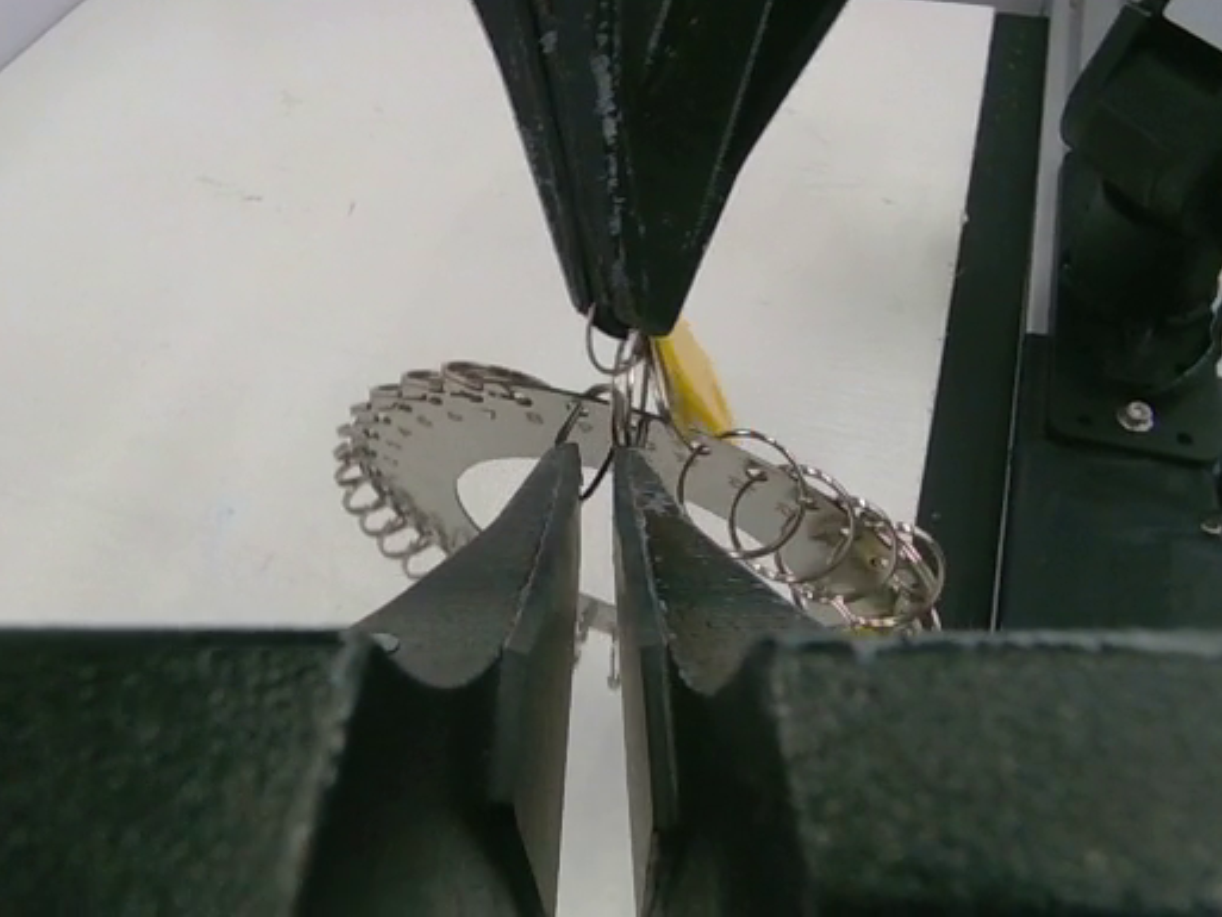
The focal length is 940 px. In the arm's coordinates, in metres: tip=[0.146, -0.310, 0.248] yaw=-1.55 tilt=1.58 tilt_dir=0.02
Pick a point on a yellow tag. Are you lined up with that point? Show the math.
Yellow tag: at (701, 410)
Where the gripper would land if it went straight down: (672, 836)
Error right in the picture ≈ 0.018 m
Error up in the picture ≈ 0.016 m
Picture right, in the arm's axes = (cos(yaw), sin(yaw)) = (cos(-1.55), sin(-1.55)) = (0.021, -1.000)
Picture up, in the arm's axes = (-sin(yaw), cos(yaw)) = (1.000, 0.021)
Move = error right × picture right + error up × picture up = 0.018 × (0.021, -1.000) + 0.016 × (1.000, 0.021) = (0.016, -0.018) m
Target = tip + move = (0.146, -0.310) + (0.016, -0.018) = (0.162, -0.328) m
Distance to move = √(0.016² + (-0.018)²) = 0.024 m
Lined up (within 0.02 m)? 0.024 ≥ 0.02, so no
